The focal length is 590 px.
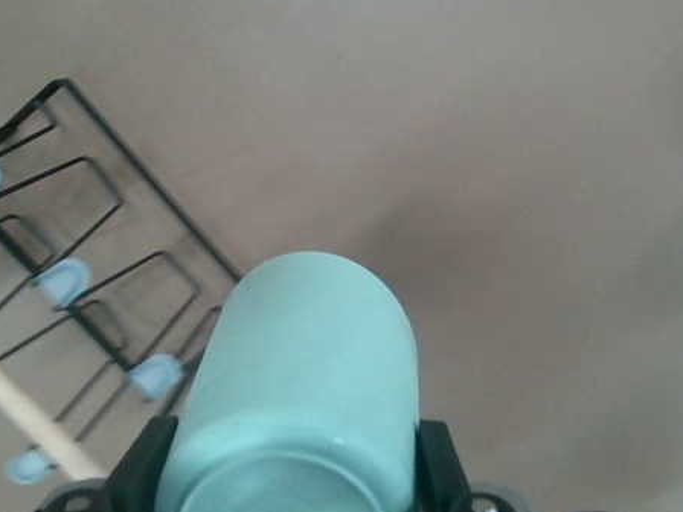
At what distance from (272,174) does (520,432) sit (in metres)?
0.292

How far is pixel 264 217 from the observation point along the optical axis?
1.454ft

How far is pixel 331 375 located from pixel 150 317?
0.379 metres

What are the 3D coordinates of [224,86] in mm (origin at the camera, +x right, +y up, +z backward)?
(-82, 120, -411)

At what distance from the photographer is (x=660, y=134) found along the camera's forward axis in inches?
15.68

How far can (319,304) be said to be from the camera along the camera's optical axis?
16.7cm

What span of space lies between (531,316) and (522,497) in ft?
0.565

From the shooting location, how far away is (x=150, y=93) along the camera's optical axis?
0.417 m

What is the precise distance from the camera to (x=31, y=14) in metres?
0.404

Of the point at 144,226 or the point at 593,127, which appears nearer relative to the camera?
the point at 593,127

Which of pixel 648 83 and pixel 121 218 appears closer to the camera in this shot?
pixel 648 83

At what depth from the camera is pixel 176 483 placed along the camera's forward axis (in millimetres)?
125

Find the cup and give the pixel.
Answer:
(291, 430)

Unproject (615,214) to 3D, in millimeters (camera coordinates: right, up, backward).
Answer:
(196, 30, -420)

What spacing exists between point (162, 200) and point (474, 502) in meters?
0.376

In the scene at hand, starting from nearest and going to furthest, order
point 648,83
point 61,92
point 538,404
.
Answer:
1. point 648,83
2. point 61,92
3. point 538,404

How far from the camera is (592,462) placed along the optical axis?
49.6 cm

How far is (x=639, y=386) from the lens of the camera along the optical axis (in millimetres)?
468
